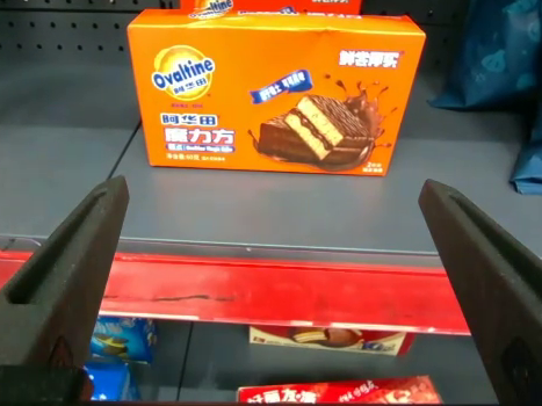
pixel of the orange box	column 276, row 92
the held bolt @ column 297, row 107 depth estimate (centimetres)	held bolt not found
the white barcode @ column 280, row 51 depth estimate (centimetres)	can't see any white barcode
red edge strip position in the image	column 264, row 288
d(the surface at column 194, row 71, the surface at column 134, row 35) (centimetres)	3.8
